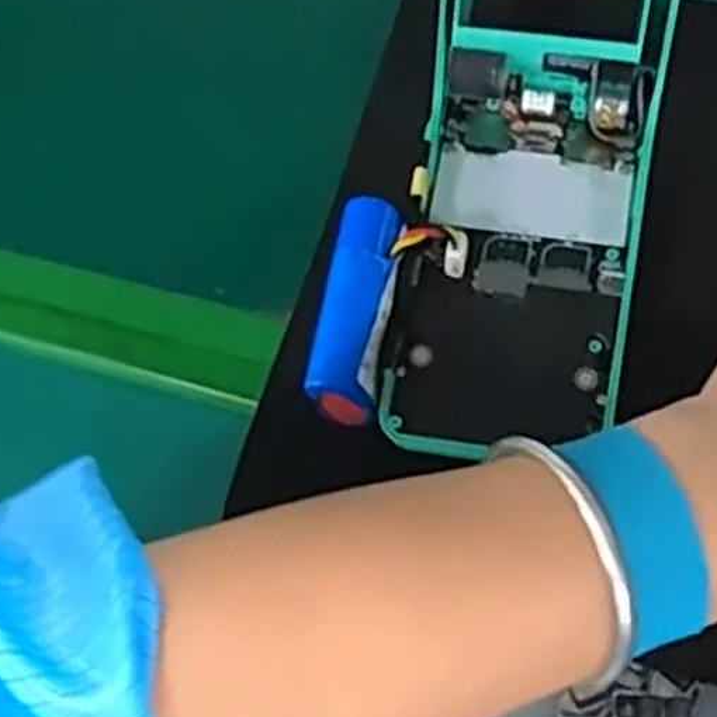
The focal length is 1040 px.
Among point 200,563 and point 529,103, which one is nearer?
point 200,563

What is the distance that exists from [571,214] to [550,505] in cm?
13.7

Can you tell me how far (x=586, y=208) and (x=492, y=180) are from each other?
3.4cm

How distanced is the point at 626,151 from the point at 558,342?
0.079 m

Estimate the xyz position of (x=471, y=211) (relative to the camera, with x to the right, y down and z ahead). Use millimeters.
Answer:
(39, -51, 360)

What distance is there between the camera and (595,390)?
0.324 m

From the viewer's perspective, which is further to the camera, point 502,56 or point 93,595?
point 502,56

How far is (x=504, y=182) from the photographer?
1.192 feet

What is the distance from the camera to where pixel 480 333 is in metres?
0.340

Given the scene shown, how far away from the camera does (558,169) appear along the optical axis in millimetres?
361

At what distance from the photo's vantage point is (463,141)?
37.0cm

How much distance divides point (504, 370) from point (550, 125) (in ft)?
0.307

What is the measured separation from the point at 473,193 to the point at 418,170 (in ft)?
0.074

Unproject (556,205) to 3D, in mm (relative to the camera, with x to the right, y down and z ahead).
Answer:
(68, -52, 357)

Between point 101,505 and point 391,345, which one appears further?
point 391,345

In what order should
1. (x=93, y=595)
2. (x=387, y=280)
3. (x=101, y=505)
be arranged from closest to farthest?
(x=93, y=595) → (x=101, y=505) → (x=387, y=280)

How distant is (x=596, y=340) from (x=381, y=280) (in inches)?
2.82

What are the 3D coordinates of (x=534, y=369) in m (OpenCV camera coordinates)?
(0.057, 0.003, 0.332)

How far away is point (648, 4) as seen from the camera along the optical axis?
0.328 meters

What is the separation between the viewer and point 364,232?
33.7cm

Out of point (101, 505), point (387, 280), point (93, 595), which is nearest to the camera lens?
point (93, 595)

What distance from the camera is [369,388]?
0.323 m

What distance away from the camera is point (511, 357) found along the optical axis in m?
0.335
